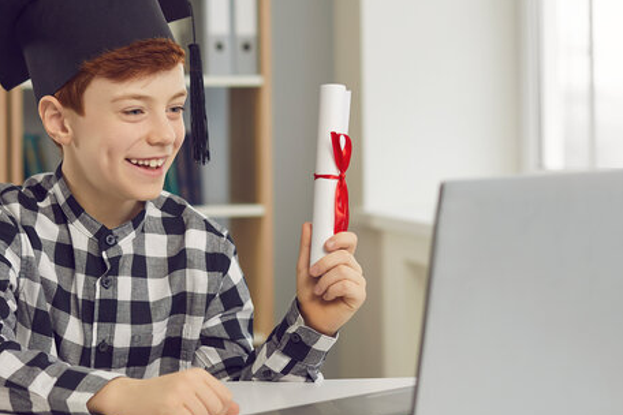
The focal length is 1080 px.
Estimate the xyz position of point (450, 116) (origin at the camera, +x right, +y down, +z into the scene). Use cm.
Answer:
(43, -28, 336)

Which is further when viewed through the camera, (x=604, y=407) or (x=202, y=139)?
(x=202, y=139)

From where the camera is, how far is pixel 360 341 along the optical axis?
3.52 m

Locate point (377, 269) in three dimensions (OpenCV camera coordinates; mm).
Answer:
(202, 191, 3344)

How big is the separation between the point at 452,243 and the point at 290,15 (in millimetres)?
2772

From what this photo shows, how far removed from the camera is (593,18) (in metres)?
2.98

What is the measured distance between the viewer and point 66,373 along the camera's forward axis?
43.0 inches

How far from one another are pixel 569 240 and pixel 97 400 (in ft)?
1.58

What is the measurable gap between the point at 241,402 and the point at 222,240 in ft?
1.40

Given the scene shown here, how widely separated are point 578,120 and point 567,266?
2259 millimetres

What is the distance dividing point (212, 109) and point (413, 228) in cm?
87

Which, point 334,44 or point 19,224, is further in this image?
point 334,44

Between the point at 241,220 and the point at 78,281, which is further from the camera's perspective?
the point at 241,220

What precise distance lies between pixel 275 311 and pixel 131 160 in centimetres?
210

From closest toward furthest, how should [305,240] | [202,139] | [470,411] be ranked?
[470,411], [305,240], [202,139]

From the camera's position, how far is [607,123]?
9.55 feet

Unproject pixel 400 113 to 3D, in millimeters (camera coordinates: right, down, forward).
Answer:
(272, -285, 3309)

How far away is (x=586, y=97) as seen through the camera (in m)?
3.04

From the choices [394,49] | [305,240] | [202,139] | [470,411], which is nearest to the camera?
[470,411]

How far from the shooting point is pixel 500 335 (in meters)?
0.87

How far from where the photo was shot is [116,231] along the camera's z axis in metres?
1.47

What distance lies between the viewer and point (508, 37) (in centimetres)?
340

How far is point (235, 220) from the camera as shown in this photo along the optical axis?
11.1ft
